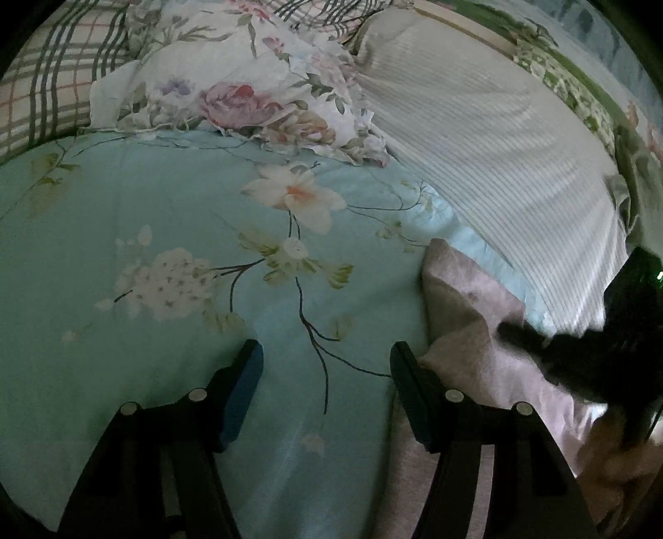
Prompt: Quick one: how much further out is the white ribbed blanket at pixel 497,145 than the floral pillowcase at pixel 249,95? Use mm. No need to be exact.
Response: ~89 mm

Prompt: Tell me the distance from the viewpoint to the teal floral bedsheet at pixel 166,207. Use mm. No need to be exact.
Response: ~137 mm

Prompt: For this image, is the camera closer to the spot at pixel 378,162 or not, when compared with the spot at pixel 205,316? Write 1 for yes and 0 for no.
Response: 0

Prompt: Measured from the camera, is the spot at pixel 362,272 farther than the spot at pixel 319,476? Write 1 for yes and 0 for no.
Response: 1

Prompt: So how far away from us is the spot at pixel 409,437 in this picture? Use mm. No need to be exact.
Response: ~114 mm

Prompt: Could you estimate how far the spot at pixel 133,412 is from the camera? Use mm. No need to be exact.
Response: ~56 mm

